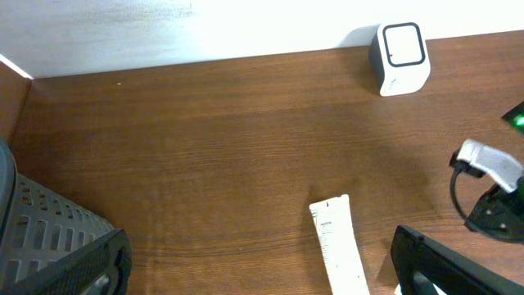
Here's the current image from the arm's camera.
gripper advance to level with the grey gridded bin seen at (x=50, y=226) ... 144 millimeters
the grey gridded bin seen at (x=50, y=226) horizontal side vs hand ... Left
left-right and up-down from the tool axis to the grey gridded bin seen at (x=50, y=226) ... Left by 227 millimeters and down by 127 millimeters
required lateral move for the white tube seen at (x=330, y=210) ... Right
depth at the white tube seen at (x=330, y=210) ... 442 millimeters
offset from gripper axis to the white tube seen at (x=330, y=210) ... Right by 112 millimeters and down by 215 millimeters
